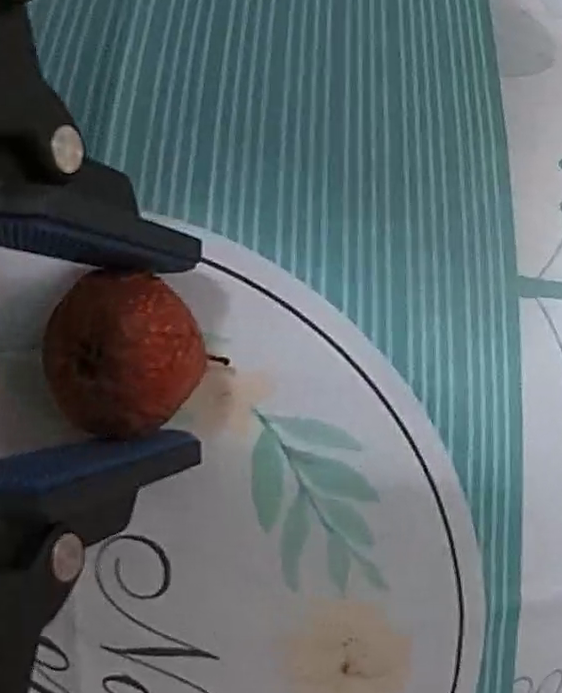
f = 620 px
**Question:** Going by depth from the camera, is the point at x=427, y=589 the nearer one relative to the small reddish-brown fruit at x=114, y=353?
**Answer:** No.

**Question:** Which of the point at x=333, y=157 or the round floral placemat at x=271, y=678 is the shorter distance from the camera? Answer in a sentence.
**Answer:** The closer one is the round floral placemat at x=271, y=678.

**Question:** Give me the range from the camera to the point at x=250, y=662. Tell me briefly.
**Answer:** Around 12.5 centimeters.

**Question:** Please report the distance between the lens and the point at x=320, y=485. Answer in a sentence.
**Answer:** I'd estimate 13.5 centimeters.

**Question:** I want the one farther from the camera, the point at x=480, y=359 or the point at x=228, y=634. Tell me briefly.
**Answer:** The point at x=480, y=359, by depth.

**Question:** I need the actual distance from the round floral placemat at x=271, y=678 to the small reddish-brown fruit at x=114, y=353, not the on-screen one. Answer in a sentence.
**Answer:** That's roughly 8.1 centimeters.

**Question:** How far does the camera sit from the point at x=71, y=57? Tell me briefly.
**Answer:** About 13.7 centimeters.

